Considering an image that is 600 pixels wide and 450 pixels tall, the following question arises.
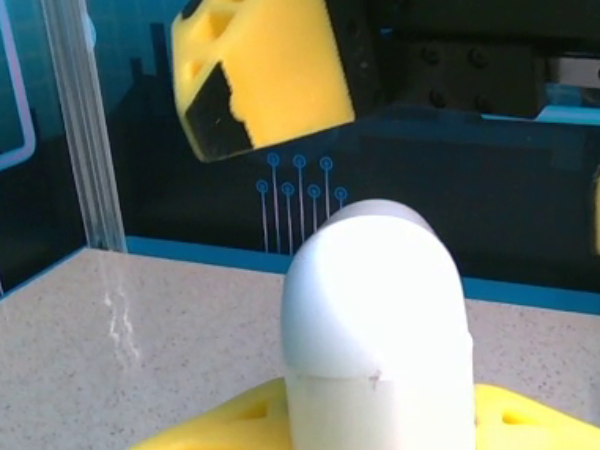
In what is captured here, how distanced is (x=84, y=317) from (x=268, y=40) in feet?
2.087

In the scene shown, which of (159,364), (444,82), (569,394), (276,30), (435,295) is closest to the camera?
(435,295)

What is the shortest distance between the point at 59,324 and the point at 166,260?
168 millimetres

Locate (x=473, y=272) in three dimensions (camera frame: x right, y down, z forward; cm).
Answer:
(21.8, 6.0, 75.3)

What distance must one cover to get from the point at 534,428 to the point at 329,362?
0.030m

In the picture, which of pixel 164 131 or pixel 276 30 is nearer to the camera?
pixel 276 30

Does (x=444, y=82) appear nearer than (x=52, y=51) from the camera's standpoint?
Yes

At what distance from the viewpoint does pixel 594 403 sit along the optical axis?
516 millimetres

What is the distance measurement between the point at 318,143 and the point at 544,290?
1.085 ft

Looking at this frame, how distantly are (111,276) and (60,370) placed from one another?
0.641 ft

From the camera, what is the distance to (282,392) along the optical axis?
0.084 m

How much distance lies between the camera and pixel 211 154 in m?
0.143

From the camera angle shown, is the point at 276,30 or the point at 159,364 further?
the point at 159,364

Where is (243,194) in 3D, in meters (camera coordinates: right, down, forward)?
(-0.074, -0.042, 0.843)

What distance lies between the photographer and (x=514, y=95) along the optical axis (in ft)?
0.548

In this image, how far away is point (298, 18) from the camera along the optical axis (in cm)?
15.7

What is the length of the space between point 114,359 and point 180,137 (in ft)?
1.058

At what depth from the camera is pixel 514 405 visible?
7.8 cm

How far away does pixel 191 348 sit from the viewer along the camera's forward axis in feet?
2.135

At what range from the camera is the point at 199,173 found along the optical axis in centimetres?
85.8

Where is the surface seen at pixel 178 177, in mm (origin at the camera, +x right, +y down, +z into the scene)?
(-165, -67, 873)

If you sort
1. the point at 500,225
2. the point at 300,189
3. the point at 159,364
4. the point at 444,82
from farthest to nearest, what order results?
the point at 300,189, the point at 500,225, the point at 159,364, the point at 444,82

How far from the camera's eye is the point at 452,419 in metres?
0.061
